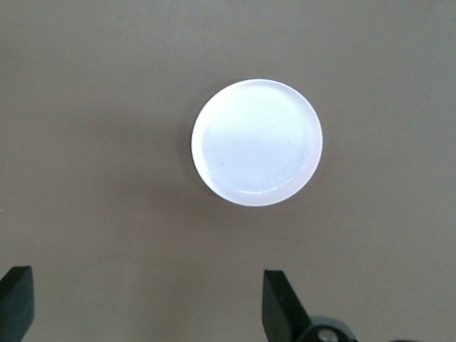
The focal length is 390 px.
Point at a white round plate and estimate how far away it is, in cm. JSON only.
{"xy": [256, 143], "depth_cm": 56.9}
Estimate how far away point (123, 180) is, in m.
0.596
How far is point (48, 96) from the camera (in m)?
0.580
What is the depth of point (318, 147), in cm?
55.7
